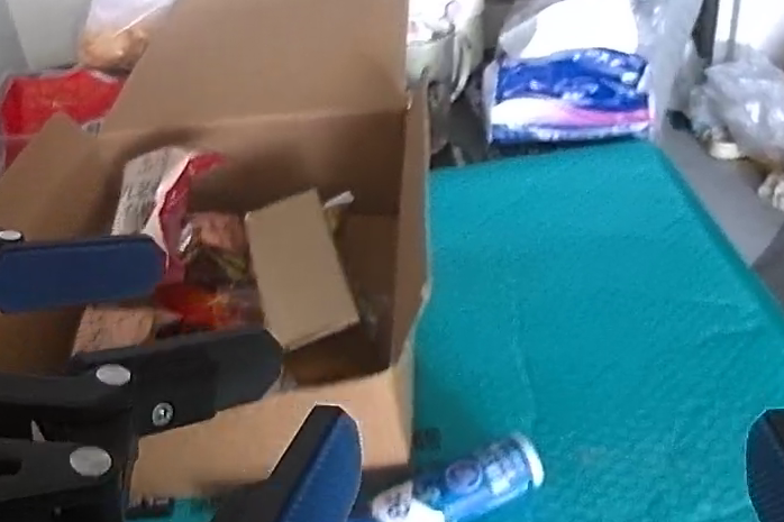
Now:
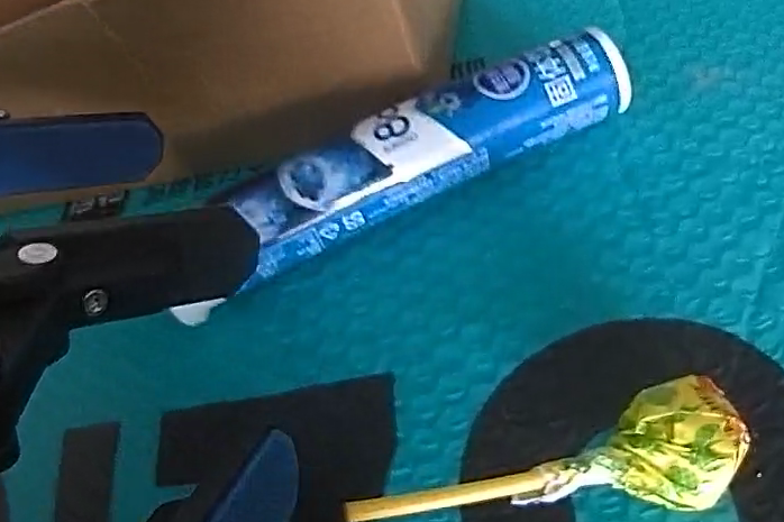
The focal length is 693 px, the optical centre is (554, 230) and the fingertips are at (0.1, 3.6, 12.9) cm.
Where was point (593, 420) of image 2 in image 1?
out of view
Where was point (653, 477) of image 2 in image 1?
out of view
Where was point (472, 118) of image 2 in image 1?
[447, 502]
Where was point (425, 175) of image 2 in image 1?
out of view
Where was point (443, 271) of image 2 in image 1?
out of view
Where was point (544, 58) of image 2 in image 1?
[490, 462]
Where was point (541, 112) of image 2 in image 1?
[488, 496]
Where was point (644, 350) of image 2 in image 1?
out of view
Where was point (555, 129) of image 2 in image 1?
[495, 504]
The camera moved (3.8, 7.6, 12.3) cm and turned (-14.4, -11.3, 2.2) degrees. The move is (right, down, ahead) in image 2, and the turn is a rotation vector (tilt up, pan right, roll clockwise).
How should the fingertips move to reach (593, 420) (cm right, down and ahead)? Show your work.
In image 1: out of view, so can't triangulate
Depth: about 15.1 cm
Right of the camera: about 0.9 cm
Down from the camera: about 4.3 cm
From the fingertips = (right, down, depth) - fingertips = (0.9, 4.3, 15.1) - (0.1, 3.6, 12.9) = (0.8, 0.7, 2.2) cm
Would the fingertips close on that exact spot? no
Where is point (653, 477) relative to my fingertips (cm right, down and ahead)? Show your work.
In image 1: out of view, so can't triangulate
Depth: about 12.2 cm
Right of the camera: about 1.8 cm
Down from the camera: about 4.6 cm
From the fingertips = (right, down, depth) - fingertips = (1.8, 4.6, 12.2) - (0.1, 3.6, 12.9) = (1.7, 1.0, -0.7) cm
Would the fingertips close on that exact spot? yes
